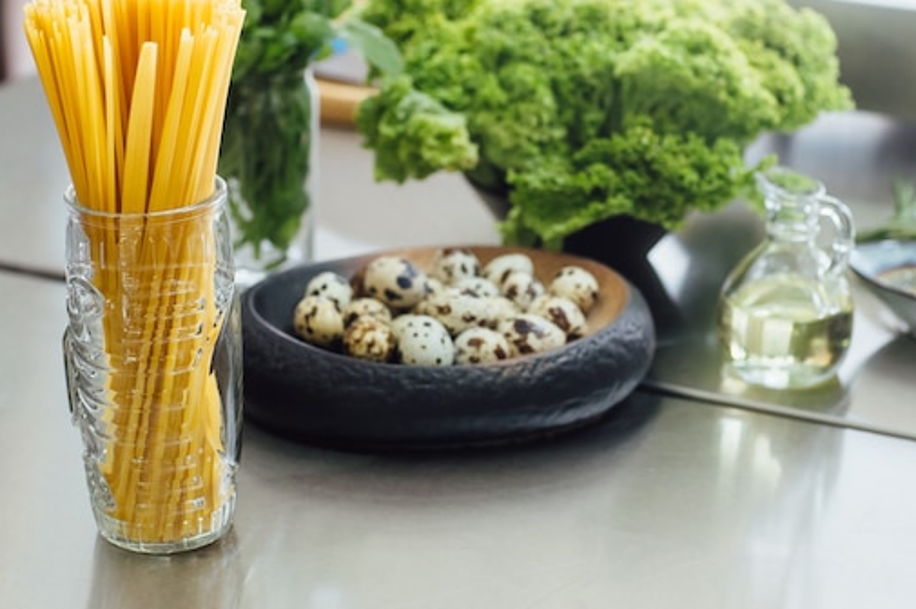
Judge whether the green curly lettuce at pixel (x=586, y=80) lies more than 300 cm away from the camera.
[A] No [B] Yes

[A]

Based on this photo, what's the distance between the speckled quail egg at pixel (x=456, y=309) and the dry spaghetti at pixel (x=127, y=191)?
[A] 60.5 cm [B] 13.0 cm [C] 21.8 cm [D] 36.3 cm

[C]

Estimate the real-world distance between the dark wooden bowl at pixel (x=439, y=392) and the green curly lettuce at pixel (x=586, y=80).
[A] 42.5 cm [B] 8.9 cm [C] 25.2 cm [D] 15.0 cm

[C]

